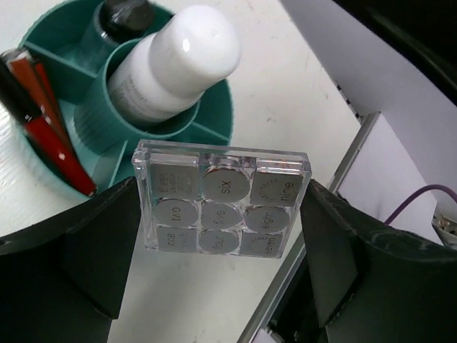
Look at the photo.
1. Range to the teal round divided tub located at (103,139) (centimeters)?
Roughly 22.1 cm from the viewpoint.
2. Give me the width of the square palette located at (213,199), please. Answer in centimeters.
Probably around 6.7 cm.
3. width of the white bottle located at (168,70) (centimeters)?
Maybe 4.0 cm.
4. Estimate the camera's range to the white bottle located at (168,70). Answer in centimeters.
That's 15.1 cm.
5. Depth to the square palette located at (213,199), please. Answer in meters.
0.137 m.
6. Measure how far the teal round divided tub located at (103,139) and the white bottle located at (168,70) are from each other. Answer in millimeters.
approx 95 mm
